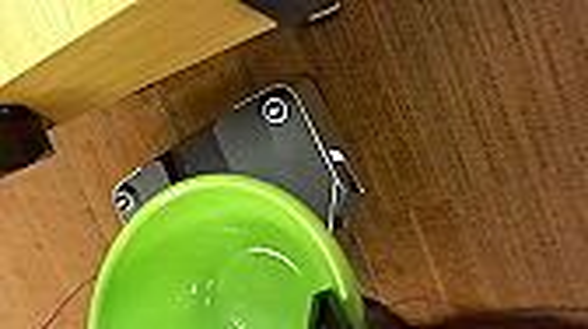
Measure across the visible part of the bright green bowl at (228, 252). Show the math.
True size ≈ 11.2 cm
Endpoints: (110, 252), (341, 252)
Size in the image = 341 - 110 = 231 px
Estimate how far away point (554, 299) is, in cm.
85.8
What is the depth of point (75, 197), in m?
1.380
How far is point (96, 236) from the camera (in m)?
1.401
